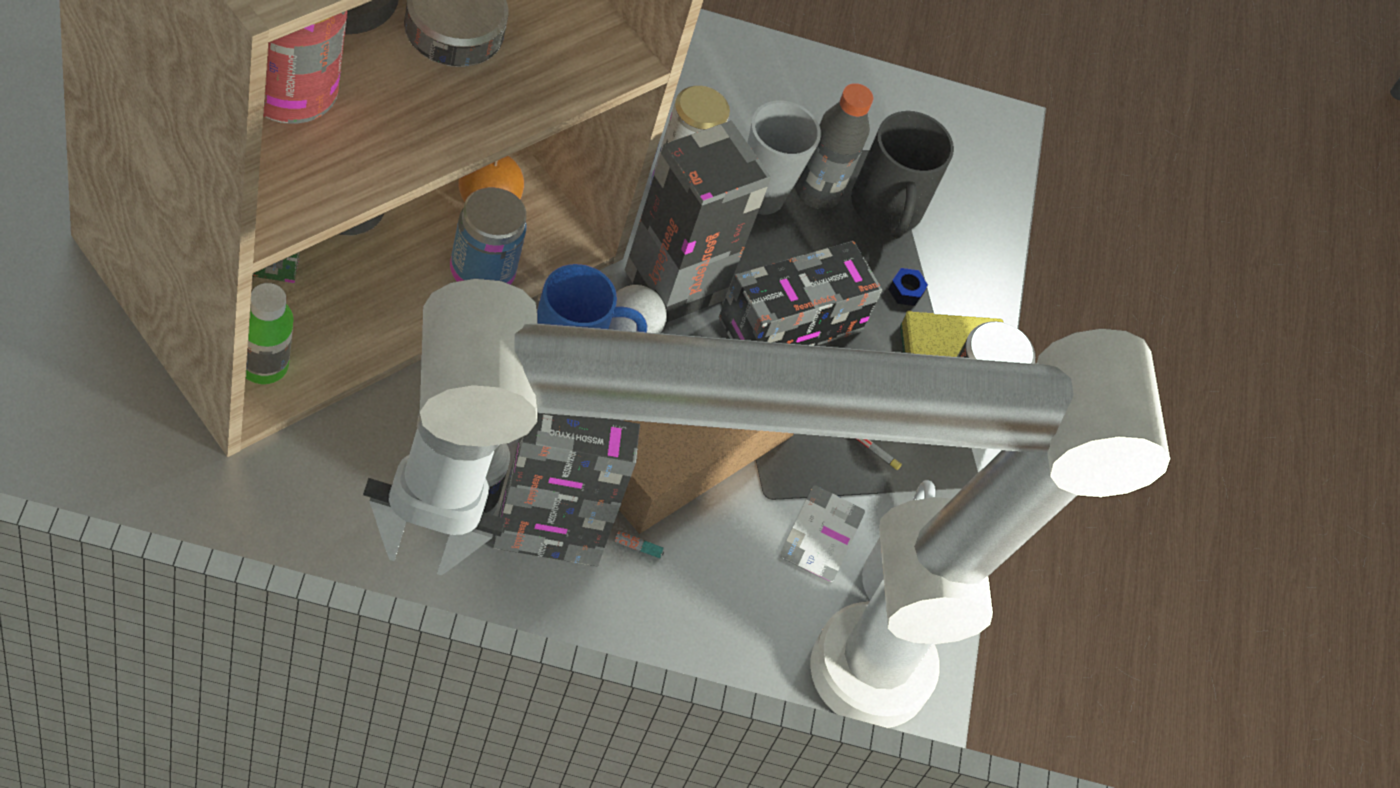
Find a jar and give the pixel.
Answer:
(489,236)

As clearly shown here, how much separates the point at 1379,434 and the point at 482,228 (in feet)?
5.546

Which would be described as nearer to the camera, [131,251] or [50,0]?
[131,251]

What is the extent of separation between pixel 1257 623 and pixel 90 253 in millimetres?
1682

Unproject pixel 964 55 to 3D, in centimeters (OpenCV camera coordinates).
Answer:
(40.9, -52.3, 342.1)

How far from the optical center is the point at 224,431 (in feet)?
6.293

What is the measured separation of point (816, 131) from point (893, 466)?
0.336 meters

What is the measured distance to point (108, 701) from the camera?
65.19 inches

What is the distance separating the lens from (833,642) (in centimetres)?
193.2

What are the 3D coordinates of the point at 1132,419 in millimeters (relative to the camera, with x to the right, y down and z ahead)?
(303, 18, 1550)

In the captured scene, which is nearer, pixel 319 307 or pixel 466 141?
pixel 466 141

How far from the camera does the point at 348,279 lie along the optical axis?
205.3 centimetres

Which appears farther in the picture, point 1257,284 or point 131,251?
point 1257,284

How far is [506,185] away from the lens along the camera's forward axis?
2085 millimetres

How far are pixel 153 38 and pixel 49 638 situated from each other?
1.458 feet

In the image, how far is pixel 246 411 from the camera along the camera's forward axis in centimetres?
195.7

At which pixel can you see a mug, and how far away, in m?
(897, 186), 2.171 m

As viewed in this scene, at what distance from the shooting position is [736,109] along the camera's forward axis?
227.8cm

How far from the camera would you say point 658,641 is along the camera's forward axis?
193.6 centimetres
